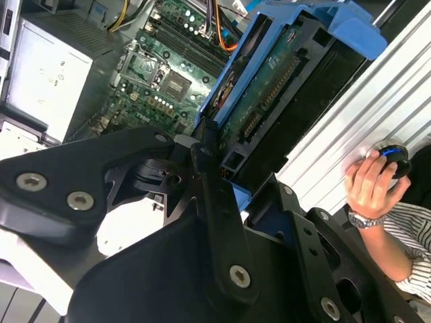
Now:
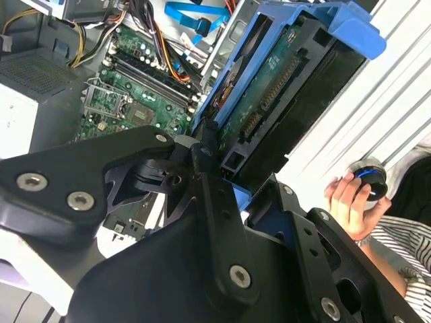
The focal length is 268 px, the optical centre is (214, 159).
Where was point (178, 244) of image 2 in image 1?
on the gripper
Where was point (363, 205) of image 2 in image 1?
[388, 182]
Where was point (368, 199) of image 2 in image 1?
[393, 176]
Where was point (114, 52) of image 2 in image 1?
[159, 16]
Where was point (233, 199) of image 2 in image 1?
on the gripper
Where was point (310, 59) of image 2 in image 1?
moved
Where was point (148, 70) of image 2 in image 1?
[192, 38]
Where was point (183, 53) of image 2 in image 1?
[234, 20]
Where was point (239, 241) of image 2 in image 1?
on the gripper
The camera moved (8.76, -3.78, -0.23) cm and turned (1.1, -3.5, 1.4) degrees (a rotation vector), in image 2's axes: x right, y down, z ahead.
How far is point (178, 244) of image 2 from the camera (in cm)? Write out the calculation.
Same point in image 1: it moves with the camera, so can't triangulate
Depth by eye ≈ 7.6 cm
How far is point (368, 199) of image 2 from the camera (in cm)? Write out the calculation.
Same point in image 1: (393, 176)
Lens distortion: small
With the camera's turn undone = (393, 176) rotated by (-1.1, 3.5, -1.4) degrees = (418, 177)
Parallax in x = 418 - 368 = 50 px
Pixels from centre = 418 - 214 = 204 px
Depth = (focal length * move right - pixels from centre * move ahead) / parallax = (268 * 8.76 - 204 * (-0.23)) / 50 = (2347.68 - (-46.92)) / 50 = 2394.6 / 50 = 47.9 cm
